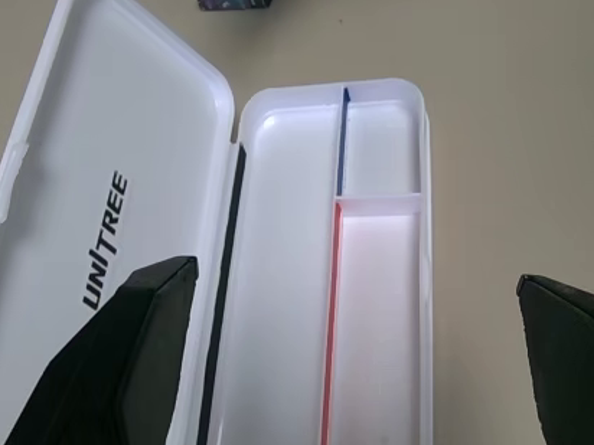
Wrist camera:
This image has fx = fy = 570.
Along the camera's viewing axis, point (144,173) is twenty-three centimetres out.
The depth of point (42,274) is nineteen centimetres.
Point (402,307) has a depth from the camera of twenty-two centimetres.
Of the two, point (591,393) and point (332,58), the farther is point (332,58).
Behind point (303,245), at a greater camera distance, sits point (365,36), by five centimetres.
